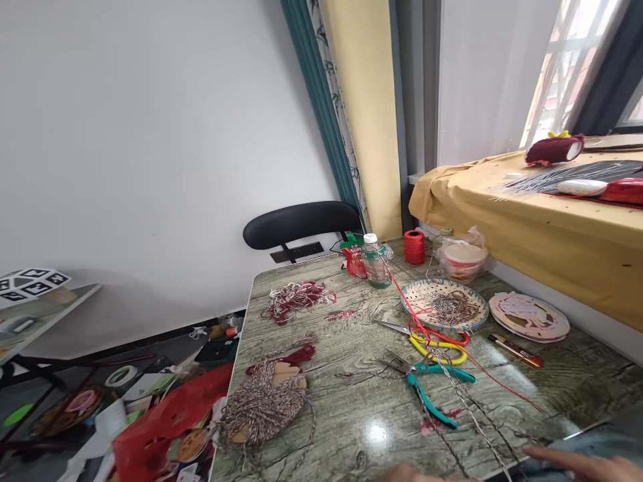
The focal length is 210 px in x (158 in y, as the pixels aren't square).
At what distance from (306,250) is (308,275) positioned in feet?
1.371

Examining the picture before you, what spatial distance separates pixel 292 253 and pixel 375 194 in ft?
2.071

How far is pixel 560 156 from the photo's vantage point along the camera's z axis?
405 mm

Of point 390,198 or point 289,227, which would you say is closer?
point 390,198

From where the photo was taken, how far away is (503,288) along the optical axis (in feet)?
1.569

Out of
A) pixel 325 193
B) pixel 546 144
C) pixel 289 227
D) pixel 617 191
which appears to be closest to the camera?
pixel 617 191

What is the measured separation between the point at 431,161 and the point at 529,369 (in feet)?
2.134

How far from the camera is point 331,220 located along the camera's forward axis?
0.915 metres

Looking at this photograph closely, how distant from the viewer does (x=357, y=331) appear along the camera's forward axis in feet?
1.580

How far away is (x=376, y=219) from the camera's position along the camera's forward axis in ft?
2.435

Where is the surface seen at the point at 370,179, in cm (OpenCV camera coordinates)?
(14.8, -25.1, 62.7)

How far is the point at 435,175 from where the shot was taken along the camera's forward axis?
20.94 inches

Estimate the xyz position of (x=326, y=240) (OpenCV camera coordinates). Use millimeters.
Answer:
(31, -1, 1136)

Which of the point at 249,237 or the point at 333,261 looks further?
the point at 249,237

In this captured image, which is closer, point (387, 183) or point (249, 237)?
point (387, 183)

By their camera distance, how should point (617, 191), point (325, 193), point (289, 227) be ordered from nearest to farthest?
1. point (617, 191)
2. point (289, 227)
3. point (325, 193)

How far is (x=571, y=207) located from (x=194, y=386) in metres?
1.373

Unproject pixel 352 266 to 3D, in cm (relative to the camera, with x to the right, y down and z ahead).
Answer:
(9.6, 10.4, 63.4)

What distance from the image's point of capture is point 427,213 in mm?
608

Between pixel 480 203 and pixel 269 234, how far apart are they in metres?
0.733

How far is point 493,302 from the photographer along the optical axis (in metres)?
0.415

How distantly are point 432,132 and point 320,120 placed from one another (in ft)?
1.261

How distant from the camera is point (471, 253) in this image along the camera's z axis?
1.373 ft
